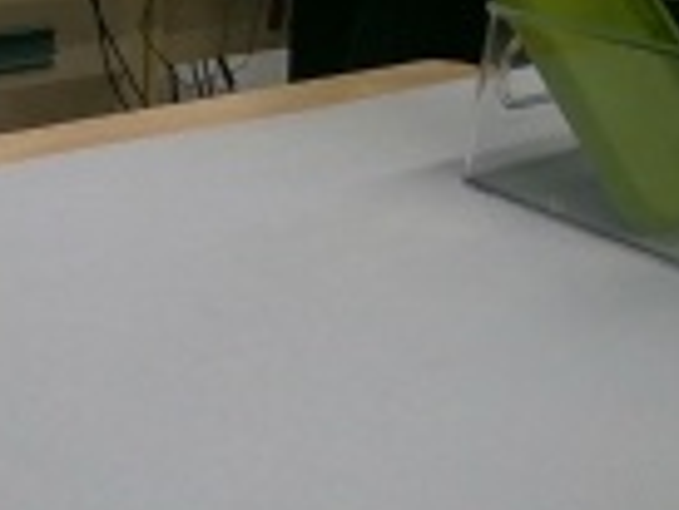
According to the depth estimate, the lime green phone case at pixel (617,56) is 431 mm from the camera.
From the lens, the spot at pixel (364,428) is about 295 mm away.
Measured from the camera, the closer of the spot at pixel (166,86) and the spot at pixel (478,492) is the spot at pixel (478,492).
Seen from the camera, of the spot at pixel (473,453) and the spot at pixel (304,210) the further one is the spot at pixel (304,210).
